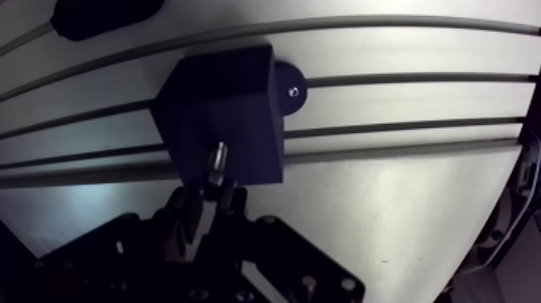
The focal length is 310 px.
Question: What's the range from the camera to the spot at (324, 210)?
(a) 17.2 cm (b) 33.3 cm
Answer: b

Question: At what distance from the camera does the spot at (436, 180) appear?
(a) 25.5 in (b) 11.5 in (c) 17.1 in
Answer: b

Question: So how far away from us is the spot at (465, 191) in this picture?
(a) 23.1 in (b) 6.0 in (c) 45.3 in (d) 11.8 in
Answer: d

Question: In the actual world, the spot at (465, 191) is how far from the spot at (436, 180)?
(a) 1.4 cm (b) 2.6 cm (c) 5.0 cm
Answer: c

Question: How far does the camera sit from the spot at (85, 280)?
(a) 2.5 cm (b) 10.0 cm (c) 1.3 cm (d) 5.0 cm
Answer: b

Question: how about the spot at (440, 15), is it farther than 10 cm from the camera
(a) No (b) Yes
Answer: b

